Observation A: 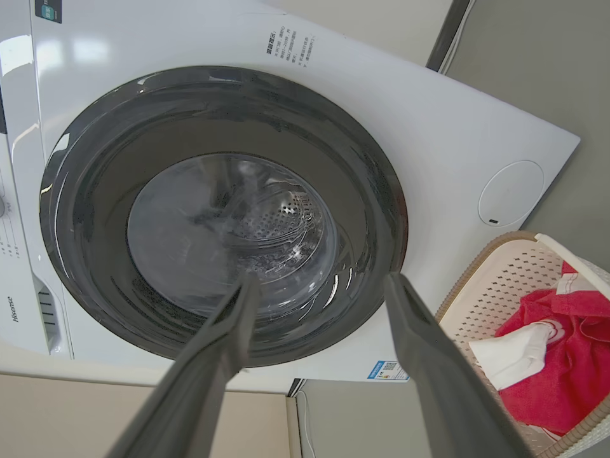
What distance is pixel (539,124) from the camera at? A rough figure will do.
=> 39cm
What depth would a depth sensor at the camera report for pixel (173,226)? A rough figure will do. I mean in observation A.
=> 45cm
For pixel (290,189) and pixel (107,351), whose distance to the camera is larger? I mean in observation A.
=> pixel (107,351)
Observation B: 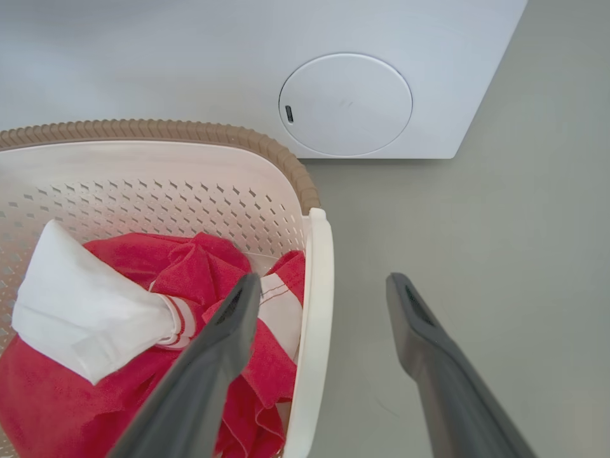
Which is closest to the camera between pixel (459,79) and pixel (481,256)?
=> pixel (459,79)
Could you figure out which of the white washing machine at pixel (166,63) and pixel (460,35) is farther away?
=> the white washing machine at pixel (166,63)
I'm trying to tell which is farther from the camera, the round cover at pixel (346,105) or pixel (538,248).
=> pixel (538,248)
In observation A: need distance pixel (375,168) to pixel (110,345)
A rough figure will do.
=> 52cm
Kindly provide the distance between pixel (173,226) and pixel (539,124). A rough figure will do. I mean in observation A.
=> 52cm
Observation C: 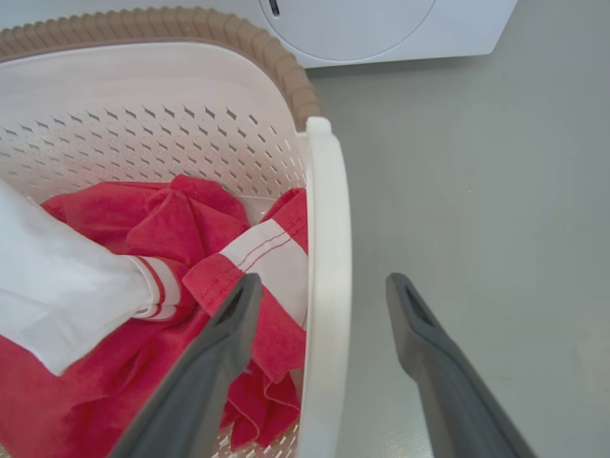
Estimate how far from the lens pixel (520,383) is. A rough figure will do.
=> 21cm
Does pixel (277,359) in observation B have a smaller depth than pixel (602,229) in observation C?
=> yes
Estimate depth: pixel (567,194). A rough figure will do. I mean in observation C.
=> 23cm
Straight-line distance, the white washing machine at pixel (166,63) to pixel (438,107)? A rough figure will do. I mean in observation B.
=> 18cm
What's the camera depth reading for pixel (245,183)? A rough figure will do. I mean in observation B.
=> 21cm
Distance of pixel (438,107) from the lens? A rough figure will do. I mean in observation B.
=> 21cm
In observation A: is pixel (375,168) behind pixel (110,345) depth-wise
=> no
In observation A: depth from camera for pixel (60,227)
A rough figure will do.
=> 37cm
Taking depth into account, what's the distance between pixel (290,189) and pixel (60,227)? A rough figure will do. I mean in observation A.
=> 29cm
